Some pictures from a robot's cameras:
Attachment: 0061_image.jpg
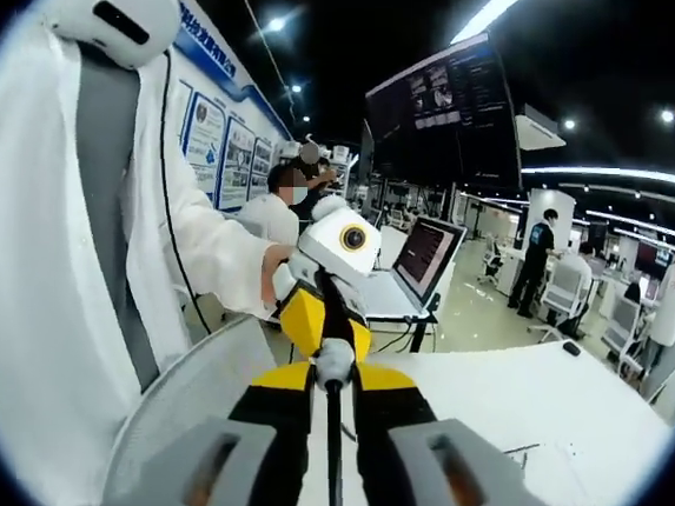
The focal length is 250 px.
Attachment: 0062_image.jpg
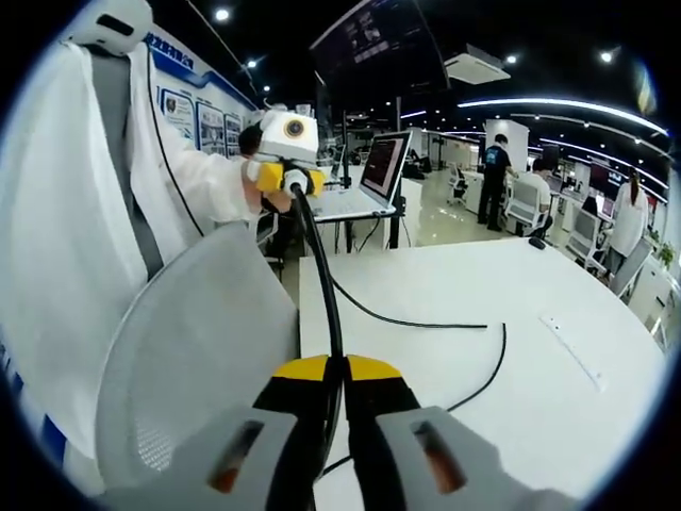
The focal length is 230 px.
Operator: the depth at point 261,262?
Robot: Approx. 417 millimetres.
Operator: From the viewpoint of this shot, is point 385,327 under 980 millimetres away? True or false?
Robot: True.
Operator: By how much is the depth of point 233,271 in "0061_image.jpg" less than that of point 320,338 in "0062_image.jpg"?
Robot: 110 millimetres.
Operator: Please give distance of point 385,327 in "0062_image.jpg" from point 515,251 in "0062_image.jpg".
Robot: Approx. 692 millimetres.
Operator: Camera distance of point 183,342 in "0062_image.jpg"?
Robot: Approx. 194 millimetres.
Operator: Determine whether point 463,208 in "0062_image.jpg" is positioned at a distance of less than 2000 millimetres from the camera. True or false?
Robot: False.
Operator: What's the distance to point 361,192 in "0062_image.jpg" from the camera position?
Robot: Approx. 847 millimetres.
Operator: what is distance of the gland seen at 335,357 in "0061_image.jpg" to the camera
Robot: Approx. 120 millimetres.
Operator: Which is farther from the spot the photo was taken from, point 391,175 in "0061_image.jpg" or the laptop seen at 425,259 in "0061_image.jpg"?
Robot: Point 391,175 in "0061_image.jpg".
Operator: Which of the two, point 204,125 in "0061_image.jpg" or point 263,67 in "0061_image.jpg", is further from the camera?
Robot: Point 263,67 in "0061_image.jpg".
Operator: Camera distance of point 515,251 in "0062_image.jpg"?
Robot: Approx. 703 millimetres.
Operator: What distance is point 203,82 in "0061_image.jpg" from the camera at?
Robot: Approx. 1537 millimetres.
